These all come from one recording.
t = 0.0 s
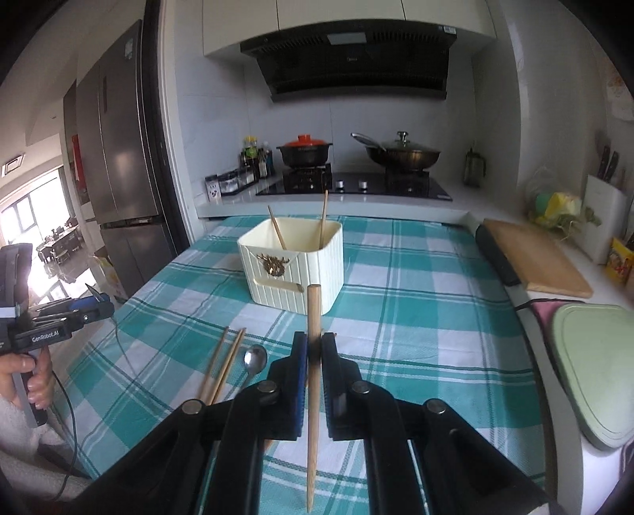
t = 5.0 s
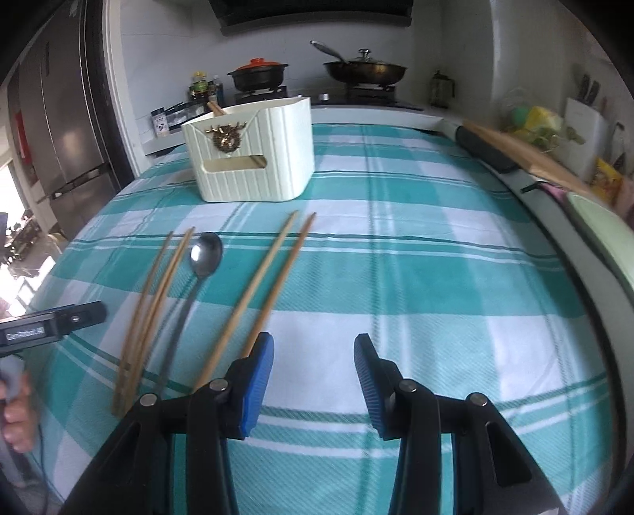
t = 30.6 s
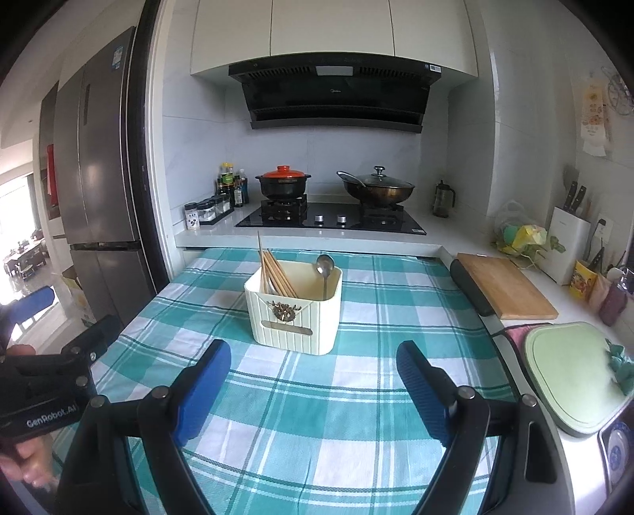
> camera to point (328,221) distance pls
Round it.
0.98 m
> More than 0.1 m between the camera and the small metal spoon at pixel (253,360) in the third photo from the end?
yep
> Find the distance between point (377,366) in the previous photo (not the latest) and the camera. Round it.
0.09 m
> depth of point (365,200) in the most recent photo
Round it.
0.96 m
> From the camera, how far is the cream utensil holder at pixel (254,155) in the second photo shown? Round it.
0.27 m
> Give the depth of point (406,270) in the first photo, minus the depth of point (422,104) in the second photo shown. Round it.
-0.30 m
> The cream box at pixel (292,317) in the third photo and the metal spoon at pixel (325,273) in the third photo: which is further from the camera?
the metal spoon
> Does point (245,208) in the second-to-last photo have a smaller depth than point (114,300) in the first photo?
yep
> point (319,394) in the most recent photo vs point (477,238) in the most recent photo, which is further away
point (477,238) in the most recent photo
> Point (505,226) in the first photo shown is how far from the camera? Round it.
0.49 m
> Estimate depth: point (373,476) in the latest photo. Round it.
0.23 m
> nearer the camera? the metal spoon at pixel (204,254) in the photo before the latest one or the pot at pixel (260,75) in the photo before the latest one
the metal spoon
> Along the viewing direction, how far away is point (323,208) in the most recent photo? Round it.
1.16 m
